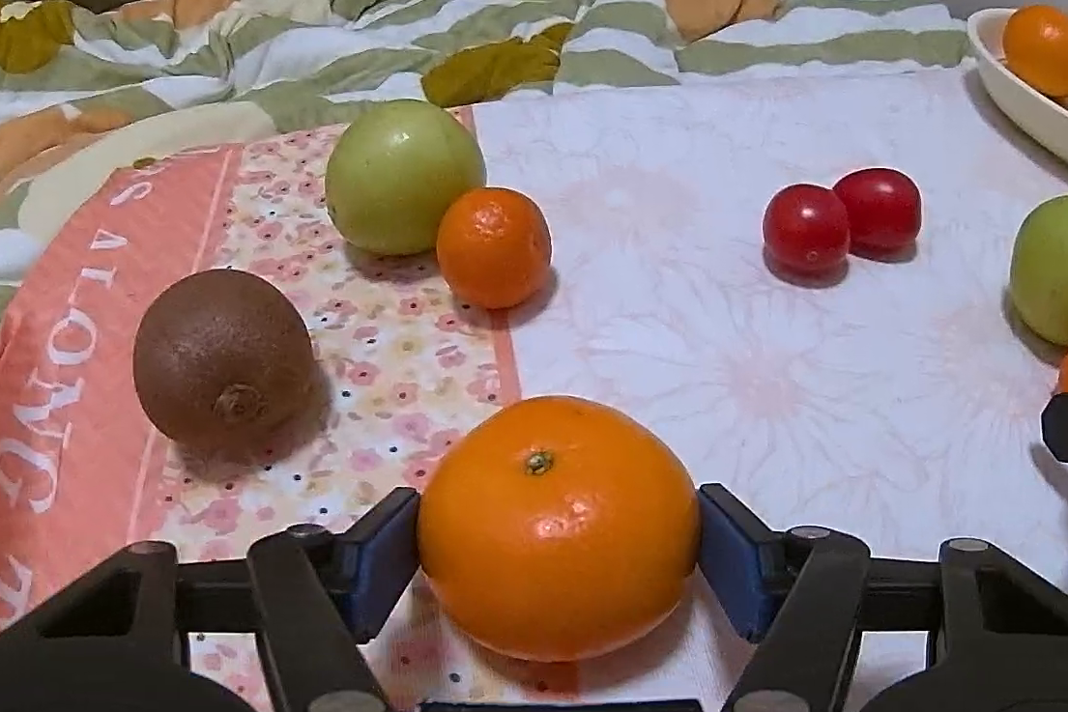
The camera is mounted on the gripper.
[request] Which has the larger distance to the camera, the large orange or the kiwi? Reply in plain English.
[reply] I'd go with the kiwi.
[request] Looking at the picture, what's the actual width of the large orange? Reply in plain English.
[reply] Somewhere near 54 millimetres.
